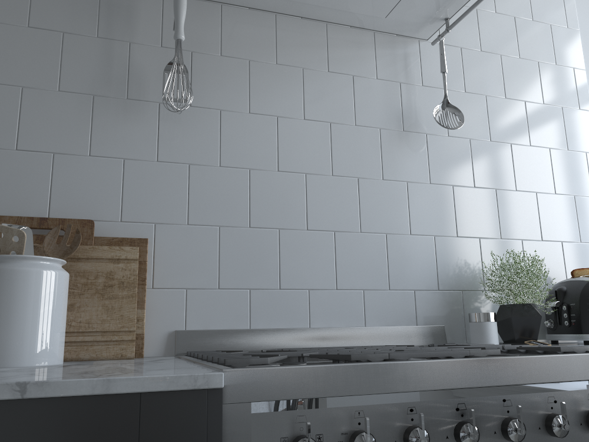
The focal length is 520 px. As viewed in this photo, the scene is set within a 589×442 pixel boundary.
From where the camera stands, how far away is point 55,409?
2.13 ft

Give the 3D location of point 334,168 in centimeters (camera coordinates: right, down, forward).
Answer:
(12, -15, 155)

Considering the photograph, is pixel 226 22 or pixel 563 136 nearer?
pixel 226 22

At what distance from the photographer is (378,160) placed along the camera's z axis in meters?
1.60

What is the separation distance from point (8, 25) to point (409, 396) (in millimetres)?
1295

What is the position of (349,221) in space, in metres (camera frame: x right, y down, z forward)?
(0.16, 0.00, 1.53)

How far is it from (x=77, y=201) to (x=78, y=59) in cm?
38

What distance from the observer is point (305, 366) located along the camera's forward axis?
0.77m

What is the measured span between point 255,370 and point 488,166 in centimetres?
127

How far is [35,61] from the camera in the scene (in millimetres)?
1329

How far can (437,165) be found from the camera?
1668mm

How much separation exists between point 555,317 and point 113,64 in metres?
1.46

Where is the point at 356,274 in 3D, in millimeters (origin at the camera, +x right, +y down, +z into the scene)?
(176, 153, 1498)

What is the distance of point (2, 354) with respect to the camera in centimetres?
94

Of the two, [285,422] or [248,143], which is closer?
[285,422]

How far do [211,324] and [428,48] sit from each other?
1.15m

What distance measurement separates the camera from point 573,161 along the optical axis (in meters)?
1.86

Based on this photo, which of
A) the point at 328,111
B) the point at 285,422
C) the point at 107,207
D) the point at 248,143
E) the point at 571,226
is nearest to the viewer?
the point at 285,422

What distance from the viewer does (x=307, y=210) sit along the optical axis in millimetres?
1490

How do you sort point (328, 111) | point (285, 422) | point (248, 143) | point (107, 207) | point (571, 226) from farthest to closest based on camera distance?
1. point (571, 226)
2. point (328, 111)
3. point (248, 143)
4. point (107, 207)
5. point (285, 422)

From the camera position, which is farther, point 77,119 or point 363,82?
point 363,82

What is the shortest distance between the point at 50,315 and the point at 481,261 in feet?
4.07

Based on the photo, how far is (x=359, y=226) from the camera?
5.03 ft
